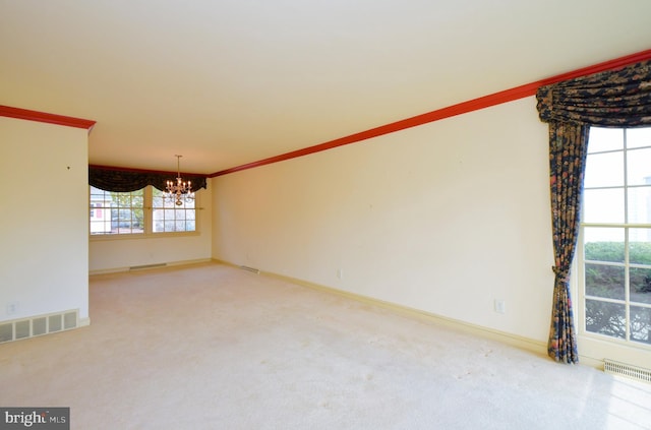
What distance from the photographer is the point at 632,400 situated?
199cm

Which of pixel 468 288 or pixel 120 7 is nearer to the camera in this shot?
pixel 120 7

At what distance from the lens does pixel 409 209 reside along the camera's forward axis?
12.1ft

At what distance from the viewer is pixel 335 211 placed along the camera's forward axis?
470 cm

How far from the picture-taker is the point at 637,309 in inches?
90.4

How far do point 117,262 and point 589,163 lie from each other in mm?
8306

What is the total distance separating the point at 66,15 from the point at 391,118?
304 centimetres

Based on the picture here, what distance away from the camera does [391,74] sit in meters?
2.52

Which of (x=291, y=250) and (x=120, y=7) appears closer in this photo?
(x=120, y=7)

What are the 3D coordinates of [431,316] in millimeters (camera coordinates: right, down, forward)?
(1257, 1203, 3457)

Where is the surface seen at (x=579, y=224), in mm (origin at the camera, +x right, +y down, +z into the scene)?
(2140, 77, 2465)

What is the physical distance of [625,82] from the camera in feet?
7.28

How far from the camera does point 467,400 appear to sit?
2.02 meters

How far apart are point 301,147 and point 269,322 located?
9.76 feet

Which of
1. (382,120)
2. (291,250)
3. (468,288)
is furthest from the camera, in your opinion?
(291,250)

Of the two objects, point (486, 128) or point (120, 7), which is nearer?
point (120, 7)

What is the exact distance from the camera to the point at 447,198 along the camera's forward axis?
3.32 meters

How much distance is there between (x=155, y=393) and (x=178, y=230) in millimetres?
6229

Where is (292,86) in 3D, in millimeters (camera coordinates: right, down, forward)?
(-309, -1197, 2729)

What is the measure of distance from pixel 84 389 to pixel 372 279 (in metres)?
3.17

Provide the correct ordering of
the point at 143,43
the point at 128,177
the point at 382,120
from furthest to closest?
the point at 128,177 > the point at 382,120 > the point at 143,43

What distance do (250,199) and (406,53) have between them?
5033mm

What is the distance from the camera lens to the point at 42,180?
3.31 metres
